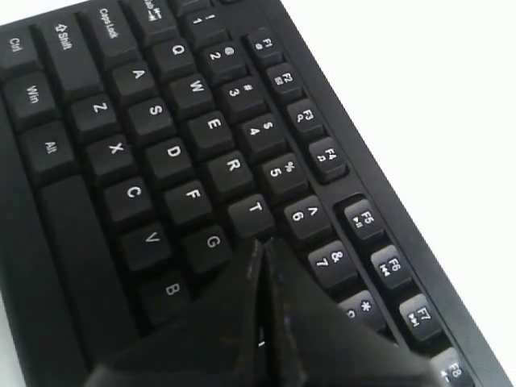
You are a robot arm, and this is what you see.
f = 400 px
Where does the keyboard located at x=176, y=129 sit, left or right, with respect to the gripper? left
How far ahead along the tool axis is the keyboard from the TCP? 5.4 cm
